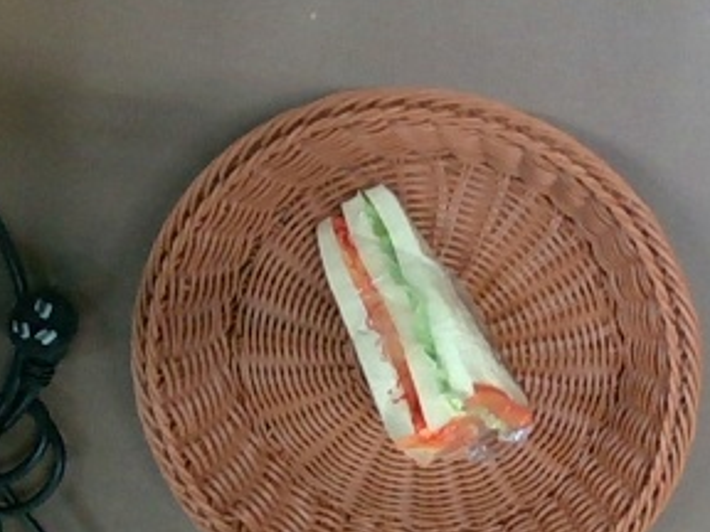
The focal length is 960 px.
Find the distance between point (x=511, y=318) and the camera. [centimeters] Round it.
51 cm
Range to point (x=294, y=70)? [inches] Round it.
21 in
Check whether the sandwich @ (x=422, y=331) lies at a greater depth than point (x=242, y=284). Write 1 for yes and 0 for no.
0
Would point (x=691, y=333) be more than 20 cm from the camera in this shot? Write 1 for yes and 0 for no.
1
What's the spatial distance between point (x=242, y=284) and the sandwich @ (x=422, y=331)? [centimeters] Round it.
14 cm
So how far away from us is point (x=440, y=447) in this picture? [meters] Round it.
0.42 m
